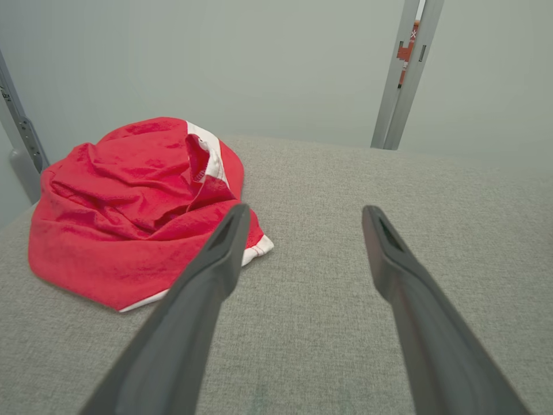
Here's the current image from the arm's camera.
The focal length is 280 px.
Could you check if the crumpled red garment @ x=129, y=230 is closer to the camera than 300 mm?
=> Yes
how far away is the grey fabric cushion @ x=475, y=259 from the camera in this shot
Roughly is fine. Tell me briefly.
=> 238 mm.
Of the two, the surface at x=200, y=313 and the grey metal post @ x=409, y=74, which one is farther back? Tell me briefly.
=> The grey metal post @ x=409, y=74, it's more distant.
